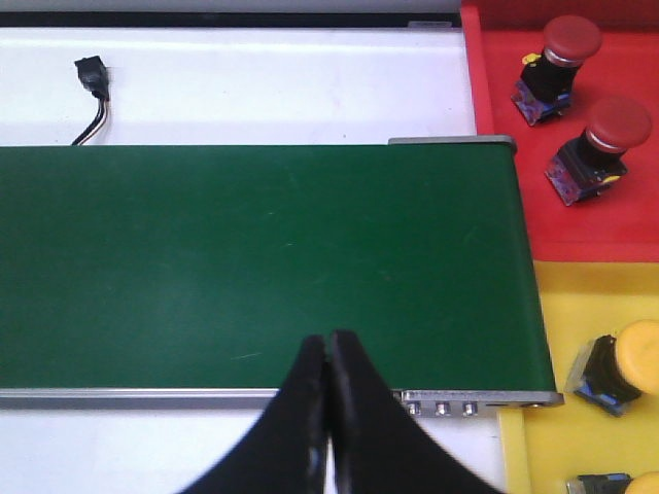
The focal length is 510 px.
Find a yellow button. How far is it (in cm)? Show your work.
Position in the image: (636, 344)
Edges: (636, 321), (636, 387)
Size in the image = 387 − 321 = 66 px
True size ≈ 3.3 cm
Distance = focal length × true size ÷ size in the image = 510 × 3.3 ÷ 66 = 25.5 cm
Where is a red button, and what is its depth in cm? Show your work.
Position in the image: (573, 36)
Edges: (545, 38), (600, 38)
Size in the image = 600 − 545 = 55 px
True size ≈ 3.5 cm
Distance = focal length × true size ÷ size in the image = 510 × 3.5 ÷ 55 = 32.5 cm
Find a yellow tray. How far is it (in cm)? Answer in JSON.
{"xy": [591, 298], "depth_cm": 34.2}
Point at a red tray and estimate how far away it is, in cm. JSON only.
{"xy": [614, 226], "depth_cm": 36.4}
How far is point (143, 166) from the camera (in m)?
0.317
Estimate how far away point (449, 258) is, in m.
0.287
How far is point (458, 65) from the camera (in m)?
0.437
